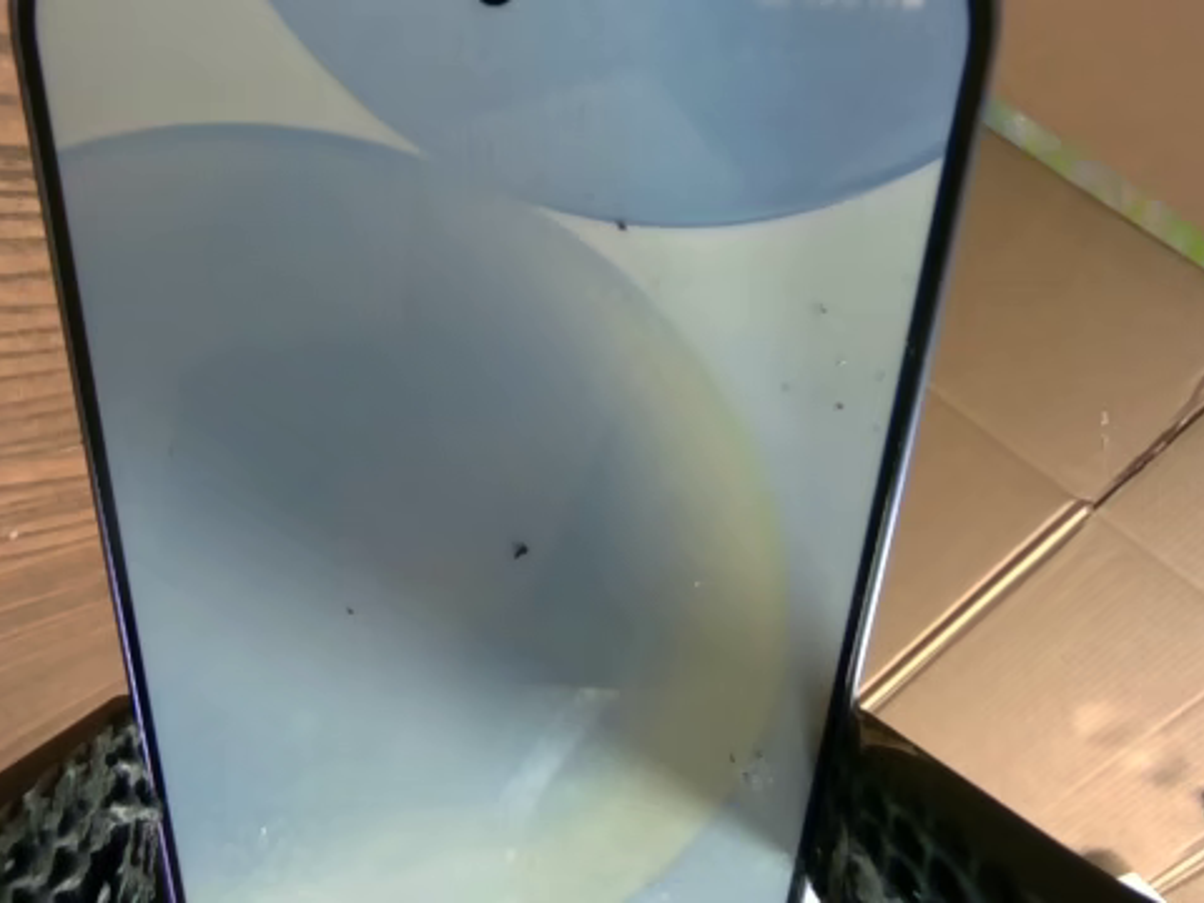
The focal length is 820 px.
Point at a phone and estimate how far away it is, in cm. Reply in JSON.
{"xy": [502, 252], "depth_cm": 6.7}
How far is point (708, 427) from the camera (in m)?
0.070
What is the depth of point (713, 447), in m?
0.071
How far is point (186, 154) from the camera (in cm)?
6.6
